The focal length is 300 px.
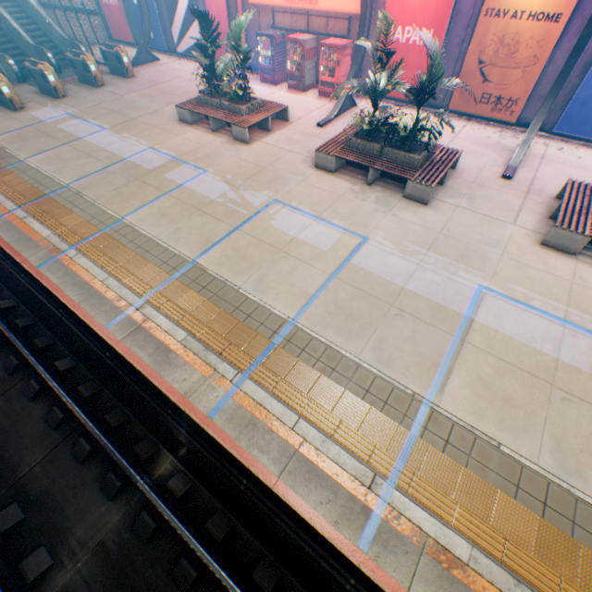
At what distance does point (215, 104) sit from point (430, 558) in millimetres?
14566

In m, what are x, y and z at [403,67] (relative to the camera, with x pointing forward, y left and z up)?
(12.54, -4.57, 9.70)

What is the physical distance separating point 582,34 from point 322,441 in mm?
13067

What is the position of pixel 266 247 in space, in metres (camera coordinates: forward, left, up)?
(7.55, 0.74, 1.24)

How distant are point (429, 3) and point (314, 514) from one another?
52.6ft

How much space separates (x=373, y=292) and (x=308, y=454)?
3549 mm

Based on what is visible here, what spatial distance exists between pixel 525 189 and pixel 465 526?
952cm

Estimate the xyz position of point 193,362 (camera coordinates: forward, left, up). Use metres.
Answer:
(5.57, 1.92, -1.25)

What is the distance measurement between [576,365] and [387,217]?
5.19 m

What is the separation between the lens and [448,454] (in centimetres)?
452

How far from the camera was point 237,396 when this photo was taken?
515 cm

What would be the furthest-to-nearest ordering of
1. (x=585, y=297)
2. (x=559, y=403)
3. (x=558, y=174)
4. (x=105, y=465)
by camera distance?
(x=558, y=174)
(x=585, y=297)
(x=105, y=465)
(x=559, y=403)

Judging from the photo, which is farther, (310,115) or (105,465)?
(310,115)

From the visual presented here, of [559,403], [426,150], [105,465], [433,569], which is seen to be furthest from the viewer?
[426,150]

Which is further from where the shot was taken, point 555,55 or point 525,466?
point 555,55

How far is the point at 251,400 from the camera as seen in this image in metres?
5.11

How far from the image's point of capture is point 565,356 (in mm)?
5516

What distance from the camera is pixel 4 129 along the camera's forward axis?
1249cm

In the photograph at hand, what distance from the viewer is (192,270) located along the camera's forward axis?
279 inches

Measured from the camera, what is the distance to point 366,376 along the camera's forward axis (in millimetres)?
5348

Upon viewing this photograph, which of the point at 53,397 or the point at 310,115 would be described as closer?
the point at 53,397

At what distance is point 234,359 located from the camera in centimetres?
558

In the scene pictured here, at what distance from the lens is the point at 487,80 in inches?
442
